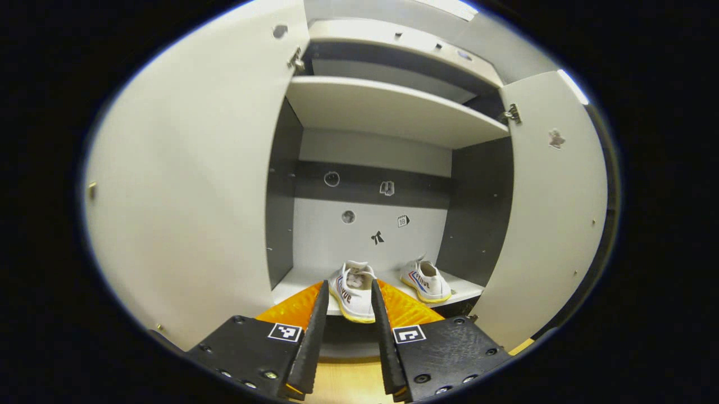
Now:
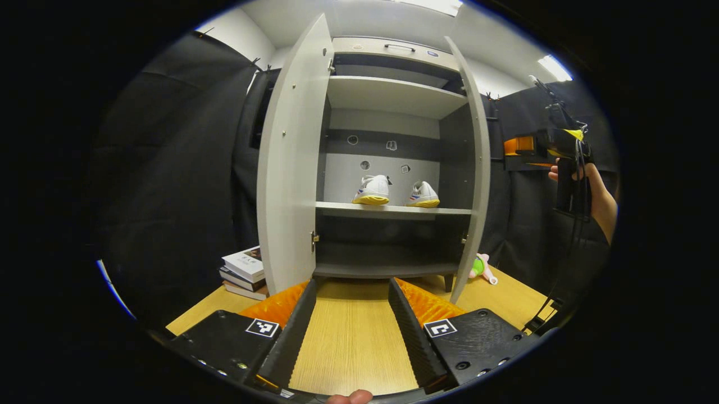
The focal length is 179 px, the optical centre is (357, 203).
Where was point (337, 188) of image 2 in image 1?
[310, 248]
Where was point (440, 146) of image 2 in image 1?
[451, 187]
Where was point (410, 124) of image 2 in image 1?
[416, 156]
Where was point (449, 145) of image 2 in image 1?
[466, 191]
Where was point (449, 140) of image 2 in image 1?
[468, 184]
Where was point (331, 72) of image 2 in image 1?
[298, 69]
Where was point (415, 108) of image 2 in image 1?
[428, 133]
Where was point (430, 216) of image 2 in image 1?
hidden
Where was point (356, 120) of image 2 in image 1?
[338, 147]
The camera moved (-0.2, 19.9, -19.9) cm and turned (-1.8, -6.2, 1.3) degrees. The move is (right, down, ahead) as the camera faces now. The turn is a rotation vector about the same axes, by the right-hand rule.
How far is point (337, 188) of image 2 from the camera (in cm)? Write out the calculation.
In image 1: (310, 248)
Lens distortion: too large to triangulate
Estimated depth ≈ 70.7 cm
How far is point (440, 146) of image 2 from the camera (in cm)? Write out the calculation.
In image 1: (451, 187)
Lens distortion: too large to triangulate
Estimated depth ≈ 66.6 cm
